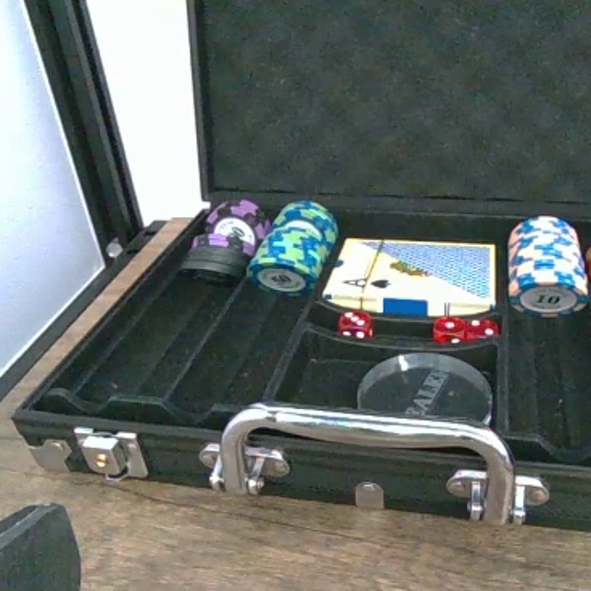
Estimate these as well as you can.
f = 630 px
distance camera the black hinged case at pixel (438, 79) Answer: ~377 mm
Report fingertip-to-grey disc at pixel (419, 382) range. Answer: ~197 mm
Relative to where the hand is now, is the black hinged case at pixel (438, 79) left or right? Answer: Right
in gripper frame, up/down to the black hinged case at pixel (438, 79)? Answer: 39 mm up
